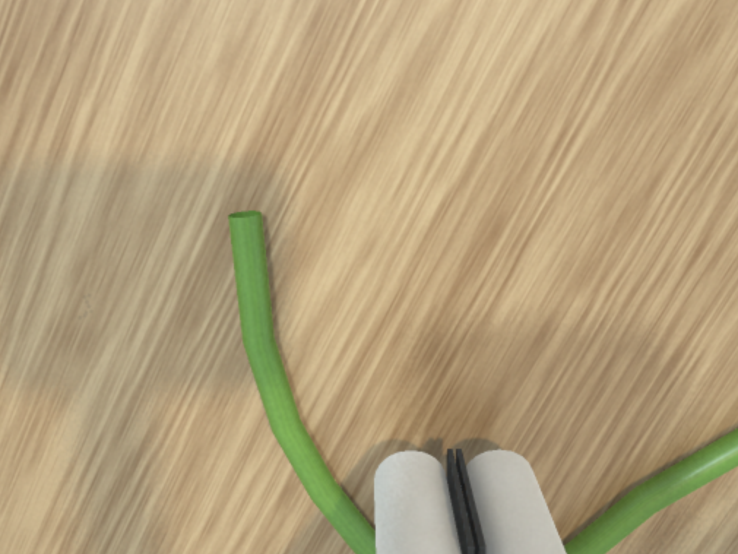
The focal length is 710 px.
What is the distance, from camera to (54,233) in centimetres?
12.8

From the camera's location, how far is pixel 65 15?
0.117m

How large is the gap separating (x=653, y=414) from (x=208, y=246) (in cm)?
9.3

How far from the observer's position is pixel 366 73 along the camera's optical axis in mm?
122

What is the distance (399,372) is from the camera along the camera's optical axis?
138 mm

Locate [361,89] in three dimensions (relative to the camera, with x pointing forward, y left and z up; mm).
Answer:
(123, 1, 33)

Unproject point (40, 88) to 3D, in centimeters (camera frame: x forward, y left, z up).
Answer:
(12.0, 5.7, 3.3)

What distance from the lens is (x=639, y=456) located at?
0.477 ft

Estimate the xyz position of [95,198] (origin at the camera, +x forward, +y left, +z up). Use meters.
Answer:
(0.126, 0.049, 0.014)

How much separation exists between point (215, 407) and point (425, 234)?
0.173 feet

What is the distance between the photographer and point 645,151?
12.8 centimetres

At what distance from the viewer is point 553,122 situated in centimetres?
12.5

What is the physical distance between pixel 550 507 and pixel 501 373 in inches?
1.26

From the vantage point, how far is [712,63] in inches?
4.87

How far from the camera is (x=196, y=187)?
126 millimetres
